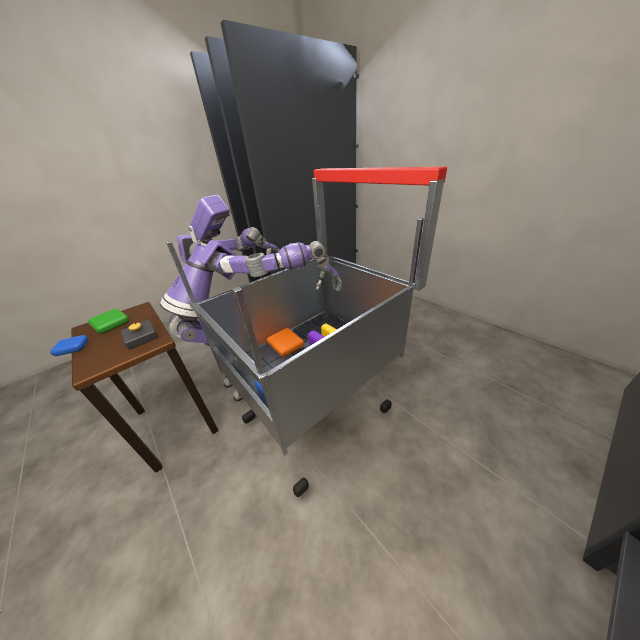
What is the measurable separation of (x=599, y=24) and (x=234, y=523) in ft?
10.87

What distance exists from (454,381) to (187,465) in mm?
1941

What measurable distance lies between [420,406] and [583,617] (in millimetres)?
1013

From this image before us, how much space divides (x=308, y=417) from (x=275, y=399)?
0.25m

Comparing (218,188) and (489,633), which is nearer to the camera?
(489,633)

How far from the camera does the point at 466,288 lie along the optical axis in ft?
8.28

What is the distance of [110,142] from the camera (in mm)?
2128

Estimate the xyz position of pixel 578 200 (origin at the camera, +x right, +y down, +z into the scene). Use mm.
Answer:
(1754, -811, 1702)

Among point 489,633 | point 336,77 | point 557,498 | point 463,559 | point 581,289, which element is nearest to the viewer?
point 489,633

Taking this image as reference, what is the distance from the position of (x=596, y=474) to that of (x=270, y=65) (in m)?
3.38

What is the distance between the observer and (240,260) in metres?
1.18

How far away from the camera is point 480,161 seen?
2014 millimetres

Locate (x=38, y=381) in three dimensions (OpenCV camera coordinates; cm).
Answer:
(-257.7, 56.3, 229.7)

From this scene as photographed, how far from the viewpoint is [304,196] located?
8.301 ft

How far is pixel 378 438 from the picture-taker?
160.3cm

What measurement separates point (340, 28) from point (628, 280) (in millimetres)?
3218

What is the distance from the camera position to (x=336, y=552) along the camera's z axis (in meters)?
1.17

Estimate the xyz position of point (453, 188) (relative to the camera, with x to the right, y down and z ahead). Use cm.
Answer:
(119.1, -117.3, 223.9)

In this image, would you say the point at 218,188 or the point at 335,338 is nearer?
the point at 335,338

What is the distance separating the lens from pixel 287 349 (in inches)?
58.38

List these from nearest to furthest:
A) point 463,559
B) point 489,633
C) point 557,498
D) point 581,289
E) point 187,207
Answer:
point 489,633
point 463,559
point 557,498
point 581,289
point 187,207

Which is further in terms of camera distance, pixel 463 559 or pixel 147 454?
pixel 147 454

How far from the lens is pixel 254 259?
44.18 inches
